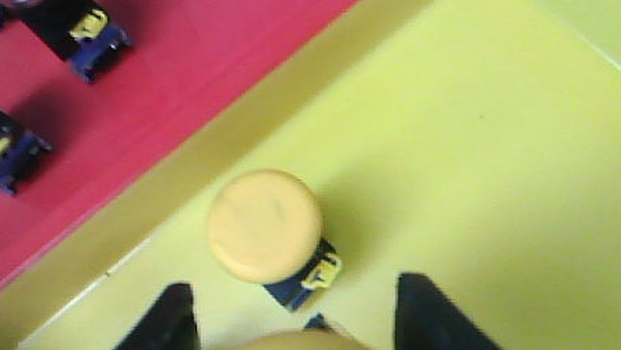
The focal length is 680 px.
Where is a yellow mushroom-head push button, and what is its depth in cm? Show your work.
Position in the image: (265, 217)
Edge pixels: (227, 269), (319, 207)
Size in the image = sqrt((319 - 227)^2 + (269 - 207)^2) = 111 px
Physical size ≈ 3.6 cm
Depth = focal length * physical size / size in the image = 680 * 3.6 / 111 = 22.1 cm
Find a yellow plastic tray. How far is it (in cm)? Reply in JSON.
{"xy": [507, 128], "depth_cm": 29.3}
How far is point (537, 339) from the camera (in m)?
0.262
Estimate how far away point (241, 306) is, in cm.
28.3
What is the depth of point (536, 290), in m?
0.268
